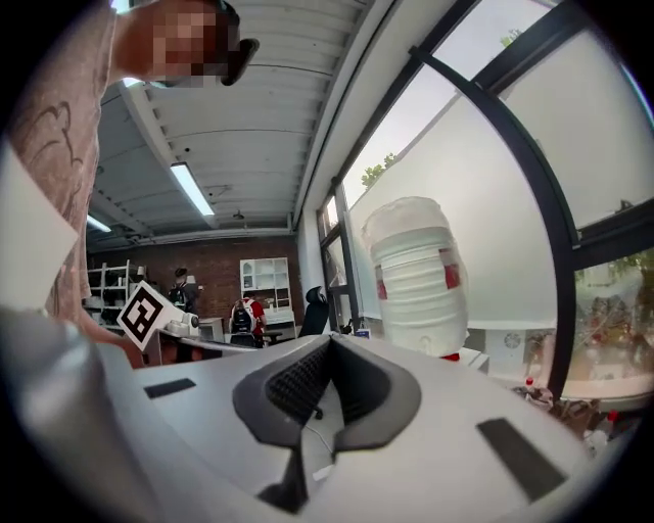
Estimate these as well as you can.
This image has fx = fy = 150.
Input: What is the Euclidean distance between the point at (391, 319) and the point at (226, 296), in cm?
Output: 350
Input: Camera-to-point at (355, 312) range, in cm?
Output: 166
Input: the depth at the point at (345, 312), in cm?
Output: 212
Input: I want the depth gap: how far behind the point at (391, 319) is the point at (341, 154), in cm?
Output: 121
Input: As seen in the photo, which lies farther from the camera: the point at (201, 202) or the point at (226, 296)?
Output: point at (226, 296)
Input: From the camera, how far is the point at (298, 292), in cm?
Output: 330
